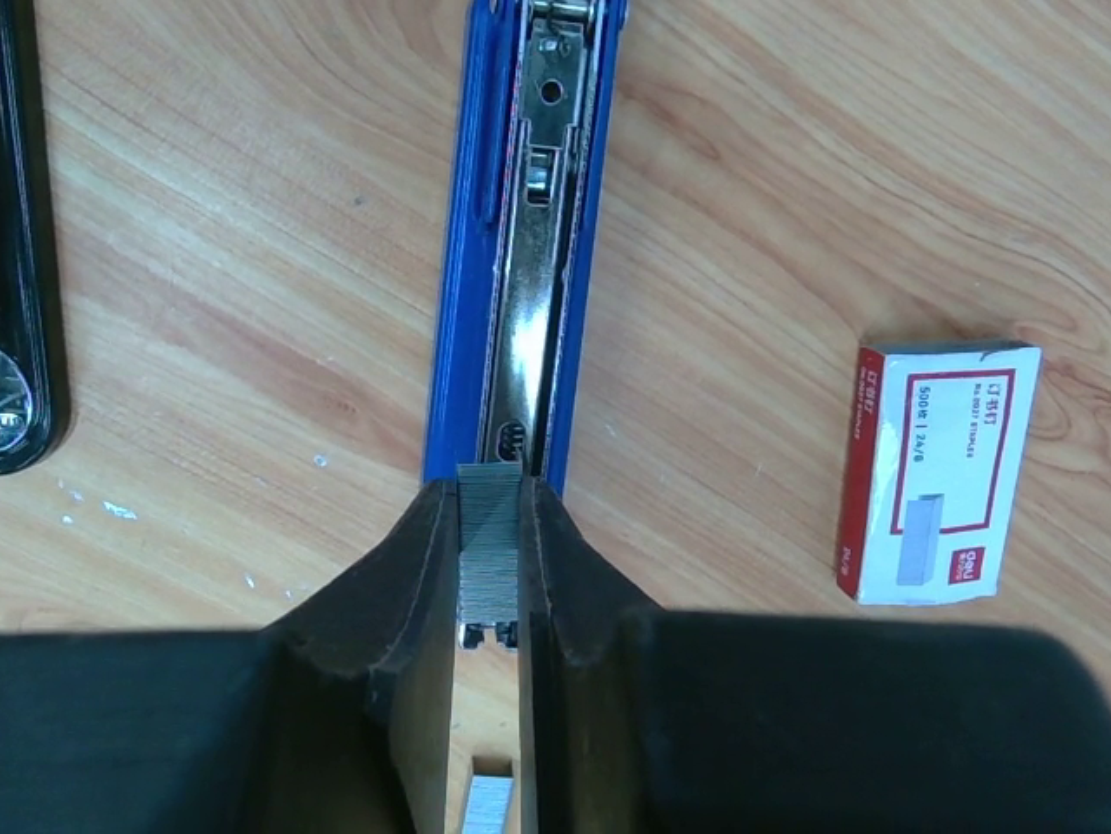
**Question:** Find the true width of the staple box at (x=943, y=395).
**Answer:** Approximately 42mm

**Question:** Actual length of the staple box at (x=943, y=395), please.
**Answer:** Approximately 70mm

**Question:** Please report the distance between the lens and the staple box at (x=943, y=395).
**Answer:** Approximately 181mm

